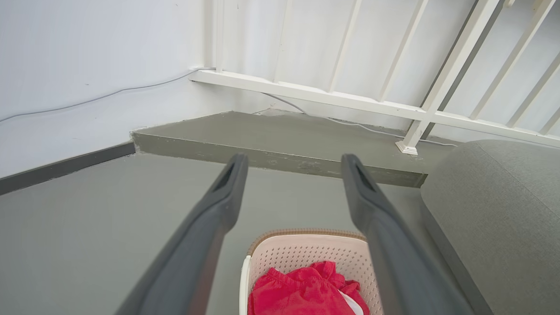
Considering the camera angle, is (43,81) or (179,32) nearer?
(43,81)

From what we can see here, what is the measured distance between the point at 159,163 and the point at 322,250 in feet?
1.822

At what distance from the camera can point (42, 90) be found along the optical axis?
0.507 m

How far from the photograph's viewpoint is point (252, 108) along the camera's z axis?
3.345 ft

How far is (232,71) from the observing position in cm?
84.0

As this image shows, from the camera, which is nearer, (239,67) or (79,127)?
(79,127)

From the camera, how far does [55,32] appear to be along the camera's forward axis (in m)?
0.464

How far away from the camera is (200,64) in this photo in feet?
2.429

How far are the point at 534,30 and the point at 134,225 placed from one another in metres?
1.270

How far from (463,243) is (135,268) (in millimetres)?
715

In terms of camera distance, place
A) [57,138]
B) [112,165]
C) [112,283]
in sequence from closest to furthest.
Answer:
1. [112,283]
2. [57,138]
3. [112,165]

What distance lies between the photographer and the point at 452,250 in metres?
0.541

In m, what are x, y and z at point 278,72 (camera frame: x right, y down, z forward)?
(-0.005, -0.278, 0.747)

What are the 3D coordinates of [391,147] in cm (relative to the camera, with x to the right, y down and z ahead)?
(45.3, -4.1, 93.0)

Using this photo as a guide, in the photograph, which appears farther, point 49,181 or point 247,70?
point 247,70

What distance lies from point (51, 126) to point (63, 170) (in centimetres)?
13.7

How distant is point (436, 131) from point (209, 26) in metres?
1.091

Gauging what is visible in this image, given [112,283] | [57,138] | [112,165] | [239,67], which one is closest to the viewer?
[112,283]

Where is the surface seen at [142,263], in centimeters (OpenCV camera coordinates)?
(-29.0, 22.4, 49.7)

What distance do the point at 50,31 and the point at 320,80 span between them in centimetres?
85.7

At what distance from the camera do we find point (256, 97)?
99.6 cm

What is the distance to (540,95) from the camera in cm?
79.6

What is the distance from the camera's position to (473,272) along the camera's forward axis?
0.476m
